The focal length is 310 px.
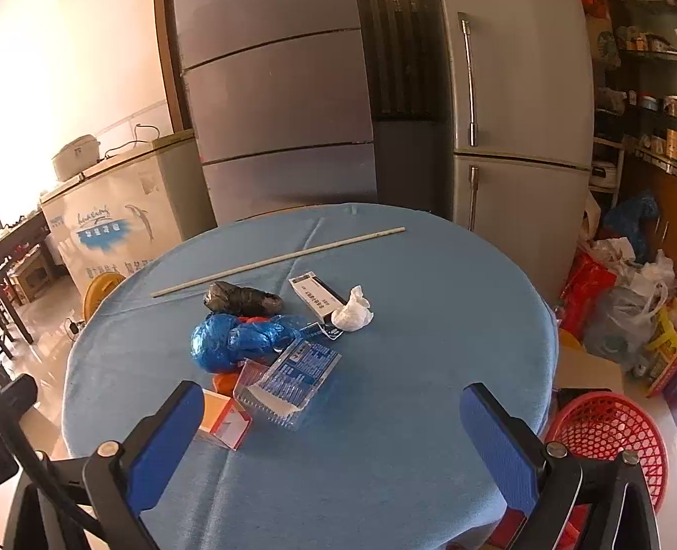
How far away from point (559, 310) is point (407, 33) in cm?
143.8

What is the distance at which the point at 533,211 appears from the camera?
854 millimetres

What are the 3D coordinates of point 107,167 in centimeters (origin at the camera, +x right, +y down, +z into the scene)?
(-99.8, -48.9, 101.8)

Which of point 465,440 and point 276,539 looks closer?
point 276,539

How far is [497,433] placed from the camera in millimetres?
78

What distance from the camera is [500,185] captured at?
835mm

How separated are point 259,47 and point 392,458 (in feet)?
3.270

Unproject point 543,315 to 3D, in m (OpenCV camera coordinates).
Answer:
(0.315, 0.057, 0.397)

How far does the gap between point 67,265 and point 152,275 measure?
139.2 cm

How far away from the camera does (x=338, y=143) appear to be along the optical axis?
2.788 ft

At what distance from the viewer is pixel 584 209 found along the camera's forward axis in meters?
0.813

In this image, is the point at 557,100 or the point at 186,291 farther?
the point at 557,100

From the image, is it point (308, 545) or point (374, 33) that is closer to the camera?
point (308, 545)

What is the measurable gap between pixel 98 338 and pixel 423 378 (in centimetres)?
58.1

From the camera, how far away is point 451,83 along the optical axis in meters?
0.735

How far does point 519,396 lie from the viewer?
0.964 feet

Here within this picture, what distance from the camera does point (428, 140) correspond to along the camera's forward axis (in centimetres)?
141.1

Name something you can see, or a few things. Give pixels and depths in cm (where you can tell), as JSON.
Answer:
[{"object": "black bag", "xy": [242, 298], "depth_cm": 43.5}, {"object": "long thin stick", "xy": [275, 260], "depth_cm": 62.2}, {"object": "clear plastic tray", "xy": [286, 383]}, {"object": "round desk", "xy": [424, 341], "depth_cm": 39.5}, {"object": "red basket", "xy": [610, 431]}, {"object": "crumpled blue bag", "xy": [239, 338], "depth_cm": 31.7}]
